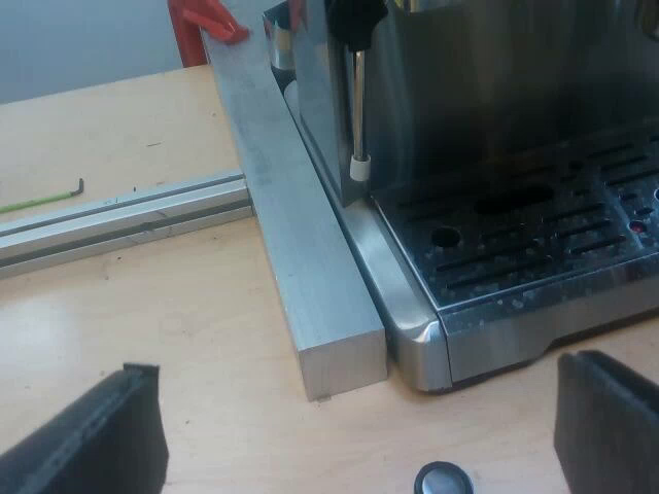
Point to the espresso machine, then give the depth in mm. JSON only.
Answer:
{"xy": [483, 94], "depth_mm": 398}

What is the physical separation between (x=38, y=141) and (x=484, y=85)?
1.416 ft

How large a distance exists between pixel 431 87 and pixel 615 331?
0.632ft

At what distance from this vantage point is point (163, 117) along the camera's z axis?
0.617m

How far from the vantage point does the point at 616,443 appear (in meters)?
0.096

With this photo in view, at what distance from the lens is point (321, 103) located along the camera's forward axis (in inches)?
16.11

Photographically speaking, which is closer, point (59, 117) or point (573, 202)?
point (573, 202)

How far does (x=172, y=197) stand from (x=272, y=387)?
18.2 cm

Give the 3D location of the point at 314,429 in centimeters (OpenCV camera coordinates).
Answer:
(-1.4, 9.7, 36.5)

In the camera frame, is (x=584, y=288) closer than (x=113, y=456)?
No

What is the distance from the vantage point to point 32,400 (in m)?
0.394

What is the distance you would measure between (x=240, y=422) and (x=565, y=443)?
11.08 inches

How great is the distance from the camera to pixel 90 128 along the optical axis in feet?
2.015

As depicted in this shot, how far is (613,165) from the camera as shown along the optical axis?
0.434 metres

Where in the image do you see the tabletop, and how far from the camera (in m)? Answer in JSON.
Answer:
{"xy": [154, 318], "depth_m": 0.434}

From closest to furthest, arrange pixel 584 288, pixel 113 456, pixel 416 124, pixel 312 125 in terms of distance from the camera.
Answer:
pixel 113 456, pixel 584 288, pixel 416 124, pixel 312 125

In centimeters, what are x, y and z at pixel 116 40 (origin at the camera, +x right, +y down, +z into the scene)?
(-35.4, -35.6, 100.8)

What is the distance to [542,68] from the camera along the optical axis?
0.400 metres

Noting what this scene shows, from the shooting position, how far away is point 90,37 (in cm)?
99.7
